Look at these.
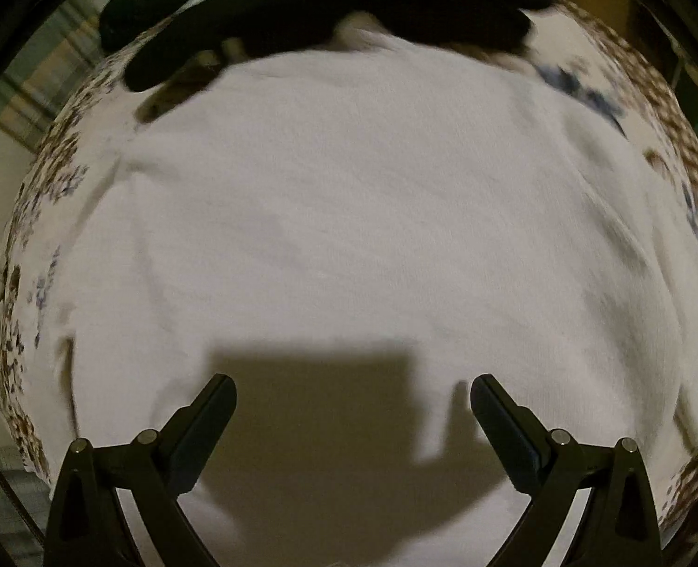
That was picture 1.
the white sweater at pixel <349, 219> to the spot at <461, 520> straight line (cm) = 18
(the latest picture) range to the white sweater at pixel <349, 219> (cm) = 16
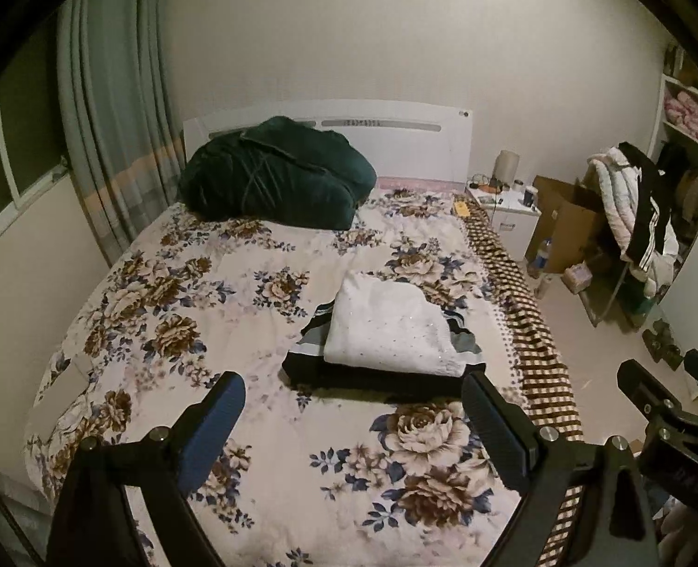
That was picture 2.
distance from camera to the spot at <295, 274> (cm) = 89
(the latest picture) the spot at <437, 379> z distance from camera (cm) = 53
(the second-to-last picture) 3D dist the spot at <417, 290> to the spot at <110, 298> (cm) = 25
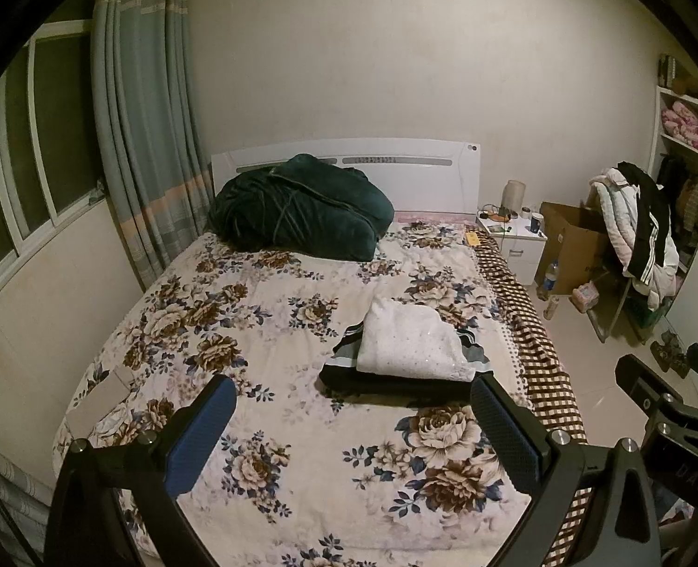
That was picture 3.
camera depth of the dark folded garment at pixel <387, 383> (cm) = 64
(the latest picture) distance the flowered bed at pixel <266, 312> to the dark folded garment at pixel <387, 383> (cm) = 51
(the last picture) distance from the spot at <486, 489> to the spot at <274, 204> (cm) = 128
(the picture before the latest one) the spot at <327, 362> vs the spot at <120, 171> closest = spot at <327, 362>
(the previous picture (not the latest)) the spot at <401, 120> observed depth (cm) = 138
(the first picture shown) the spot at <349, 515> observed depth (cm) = 12
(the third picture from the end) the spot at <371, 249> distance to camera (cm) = 15
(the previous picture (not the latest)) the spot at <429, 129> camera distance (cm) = 140
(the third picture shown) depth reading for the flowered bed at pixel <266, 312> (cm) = 96
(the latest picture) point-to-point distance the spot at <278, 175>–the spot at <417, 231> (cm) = 75
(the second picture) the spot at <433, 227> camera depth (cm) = 111
